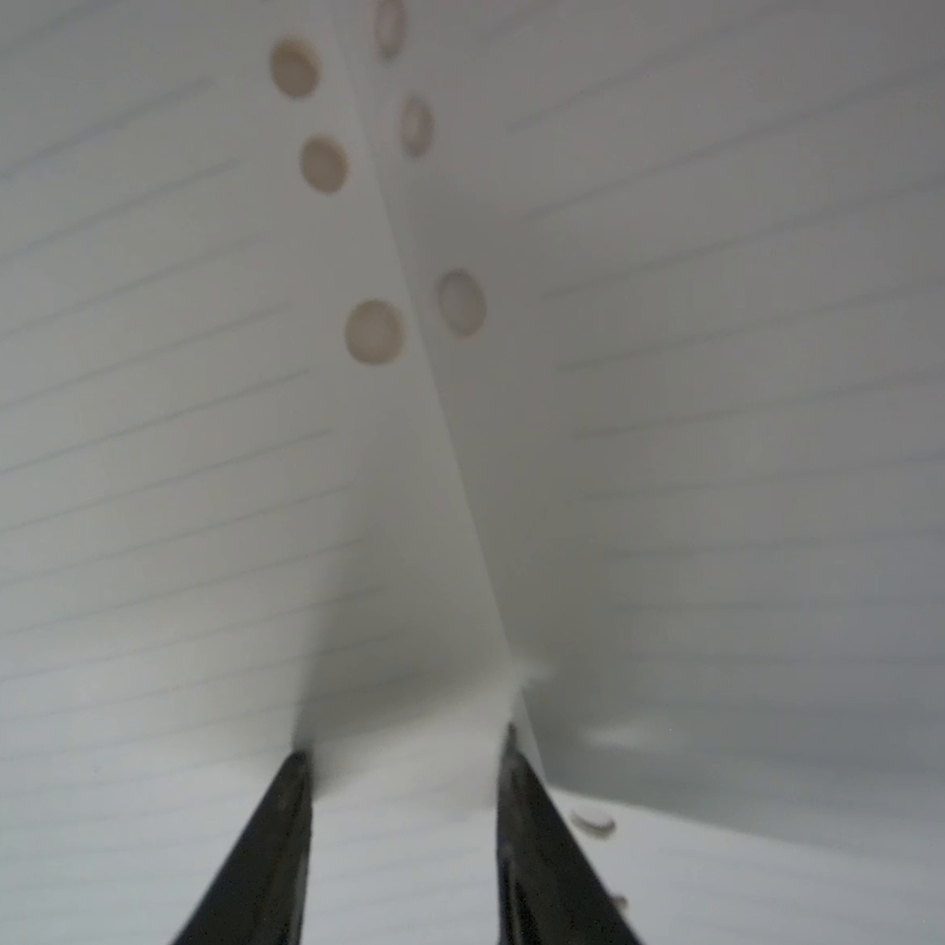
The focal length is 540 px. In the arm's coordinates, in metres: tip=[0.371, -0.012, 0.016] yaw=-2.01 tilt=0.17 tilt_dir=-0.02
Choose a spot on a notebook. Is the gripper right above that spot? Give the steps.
Notebook: at (372, 375)
Going straight down, the gripper lands at: (403, 776)
Error right in the image ≈ -0.004 m
Error up in the image ≈ 0.067 m
Image right, in the arm's axes = (cos(yaw), sin(yaw)) = (cos(-2.01), sin(-2.01)) = (-0.425, -0.905)
Image up, in the arm's axes = (-sin(yaw), cos(yaw)) = (0.905, -0.425)
Move = error right × image right + error up × image up = -0.004 × (-0.425, -0.905) + 0.067 × (0.905, -0.425) = (0.062, -0.025) m
Goal = tip + move = (0.371, -0.012) + (0.062, -0.025) = (0.433, -0.037) m
Length of the move = √(0.062² + (-0.025)²) = 0.067 m
Lined up (within 0.02 m)? 0.067 ≥ 0.02, so no
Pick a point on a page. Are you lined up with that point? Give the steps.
Page: at (793, 245)
Going straight down, the gripper lands at: (403, 776)
Error right in the image ≈ 0.042 m
Error up in the image ≈ 0.082 m
Image right, in the arm's axes = (cos(yaw), sin(yaw)) = (cos(-2.01), sin(-2.01)) = (-0.425, -0.905)
Image up, in the arm's axes = (-sin(yaw), cos(yaw)) = (0.905, -0.425)
Move = error right × image right + error up × image up = 0.042 × (-0.425, -0.905) + 0.082 × (0.905, -0.425) = (0.056, -0.073) m
Goal = tip + move = (0.371, -0.012) + (0.056, -0.073) = (0.427, -0.085) m
Length of the move = √(0.056² + (-0.073)²) = 0.092 m
Lined up (within 0.02 m)? 0.092 ≥ 0.02, so no
